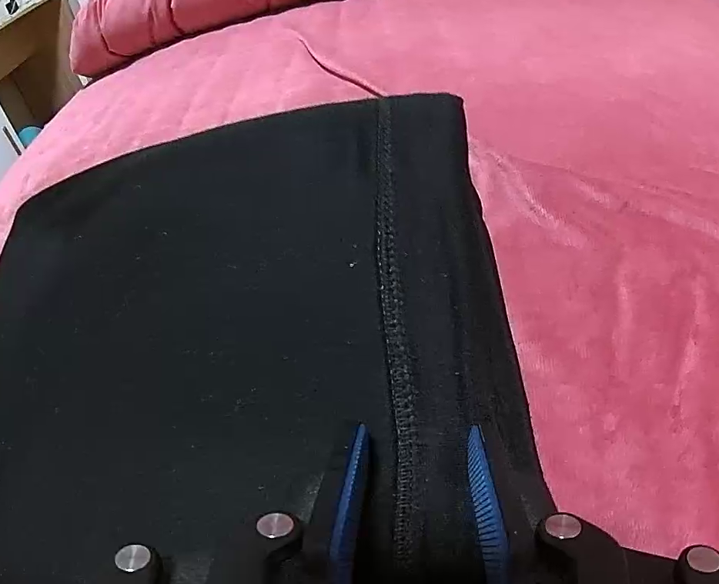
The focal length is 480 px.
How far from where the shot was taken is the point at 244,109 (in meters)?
0.374

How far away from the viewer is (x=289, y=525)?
7.4cm

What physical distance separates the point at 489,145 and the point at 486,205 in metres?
0.054

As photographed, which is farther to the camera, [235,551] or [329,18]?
[329,18]

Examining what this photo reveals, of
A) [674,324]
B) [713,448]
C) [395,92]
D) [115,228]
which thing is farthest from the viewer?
[395,92]

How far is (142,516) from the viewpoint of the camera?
0.125 metres

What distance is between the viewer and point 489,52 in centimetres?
35.2

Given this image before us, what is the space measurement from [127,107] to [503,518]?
22.75 inches

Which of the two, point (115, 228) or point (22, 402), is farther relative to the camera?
point (115, 228)

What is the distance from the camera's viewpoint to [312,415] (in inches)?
5.00

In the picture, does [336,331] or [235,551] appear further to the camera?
[336,331]

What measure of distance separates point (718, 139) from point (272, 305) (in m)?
0.288

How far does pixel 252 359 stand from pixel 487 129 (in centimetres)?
20.6

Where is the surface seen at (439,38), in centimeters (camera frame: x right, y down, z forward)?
(6.8, -23.8, 39.4)

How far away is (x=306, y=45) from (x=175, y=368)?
0.416 m

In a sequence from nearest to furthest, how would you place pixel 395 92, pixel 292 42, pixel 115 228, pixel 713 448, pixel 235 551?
pixel 235 551
pixel 713 448
pixel 115 228
pixel 395 92
pixel 292 42

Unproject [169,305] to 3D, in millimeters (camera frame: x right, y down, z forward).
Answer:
(-68, 4, 161)

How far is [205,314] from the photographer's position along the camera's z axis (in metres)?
0.155

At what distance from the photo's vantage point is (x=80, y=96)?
68.3 cm

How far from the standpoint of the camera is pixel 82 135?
1.590ft

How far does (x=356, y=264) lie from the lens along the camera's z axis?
0.150 metres

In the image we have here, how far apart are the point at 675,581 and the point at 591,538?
0.057 feet

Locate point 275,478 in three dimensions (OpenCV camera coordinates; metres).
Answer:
(-0.024, 0.050, 0.121)
